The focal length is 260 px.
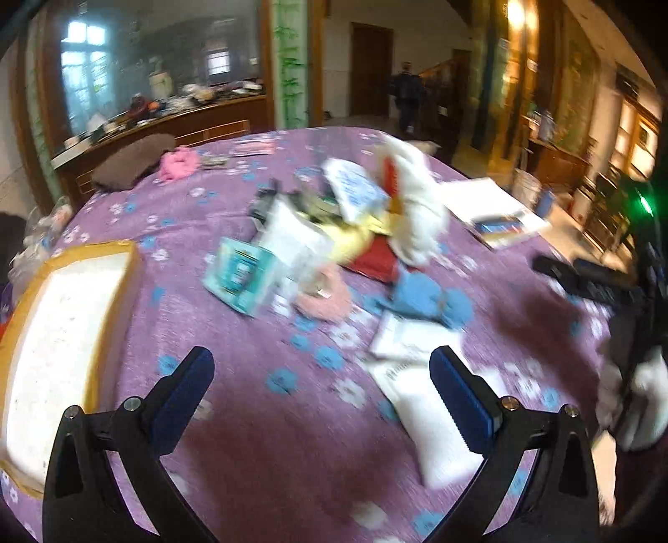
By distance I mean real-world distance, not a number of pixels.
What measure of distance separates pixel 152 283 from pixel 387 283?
25.3 cm

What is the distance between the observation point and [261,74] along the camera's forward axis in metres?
0.930

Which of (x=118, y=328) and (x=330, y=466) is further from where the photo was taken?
(x=118, y=328)

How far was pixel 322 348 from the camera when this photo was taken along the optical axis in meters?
0.196

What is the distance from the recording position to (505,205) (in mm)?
363

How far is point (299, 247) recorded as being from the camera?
204 millimetres

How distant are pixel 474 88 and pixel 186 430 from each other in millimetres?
2546

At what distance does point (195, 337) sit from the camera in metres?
0.199

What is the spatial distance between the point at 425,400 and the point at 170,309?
23.7 centimetres

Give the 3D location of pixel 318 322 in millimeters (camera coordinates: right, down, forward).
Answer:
(-2, 41, 215)

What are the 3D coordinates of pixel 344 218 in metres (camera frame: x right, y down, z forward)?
(0.023, -0.054, 0.248)

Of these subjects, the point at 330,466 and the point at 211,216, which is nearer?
the point at 330,466

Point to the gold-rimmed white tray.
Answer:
[63, 334]

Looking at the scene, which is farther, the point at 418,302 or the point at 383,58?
the point at 383,58

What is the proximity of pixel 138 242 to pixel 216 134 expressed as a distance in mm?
933

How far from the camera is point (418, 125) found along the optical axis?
268.3 cm

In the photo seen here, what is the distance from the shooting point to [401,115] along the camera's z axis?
2.743m

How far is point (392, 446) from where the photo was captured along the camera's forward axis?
0.140 meters
